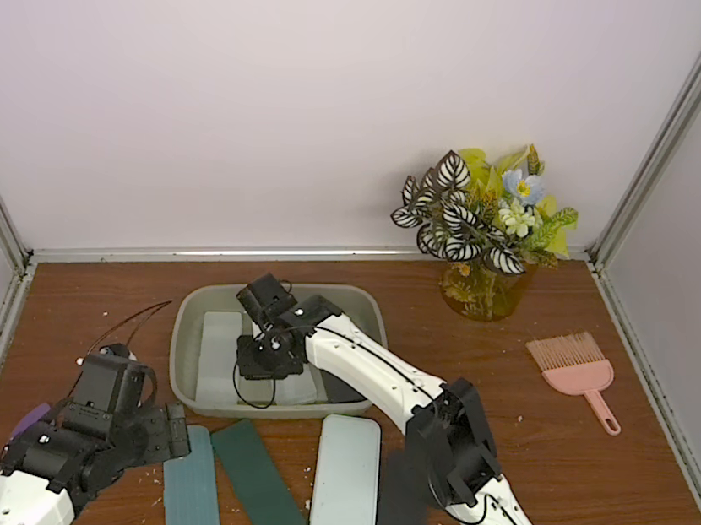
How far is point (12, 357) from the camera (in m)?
1.096
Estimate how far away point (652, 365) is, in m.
1.118
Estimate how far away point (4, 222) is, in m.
1.175
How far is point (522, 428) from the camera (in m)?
0.991
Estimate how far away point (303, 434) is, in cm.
98.0
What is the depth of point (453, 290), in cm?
112.2
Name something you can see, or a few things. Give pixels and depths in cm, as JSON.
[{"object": "artificial plant in vase", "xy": [490, 224], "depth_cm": 93.1}, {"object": "pink comb brush", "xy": [573, 365], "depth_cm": 105.9}, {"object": "dark green pencil case", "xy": [273, 515], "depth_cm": 89.5}]
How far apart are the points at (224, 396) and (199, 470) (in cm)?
13.3
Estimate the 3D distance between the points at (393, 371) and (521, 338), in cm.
49.6
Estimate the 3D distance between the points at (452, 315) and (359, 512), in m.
0.440
